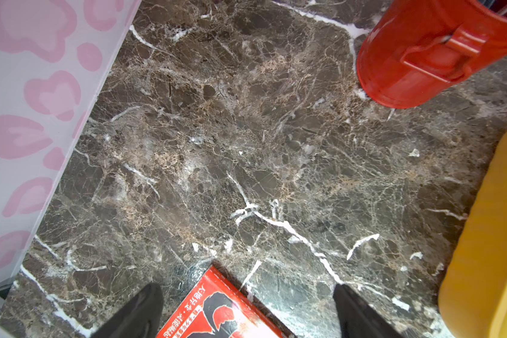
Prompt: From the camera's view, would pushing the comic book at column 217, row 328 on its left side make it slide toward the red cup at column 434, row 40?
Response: yes

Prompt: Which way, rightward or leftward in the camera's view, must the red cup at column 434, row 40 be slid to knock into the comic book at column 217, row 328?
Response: leftward

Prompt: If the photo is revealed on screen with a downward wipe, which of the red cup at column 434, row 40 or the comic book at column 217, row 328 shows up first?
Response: the red cup

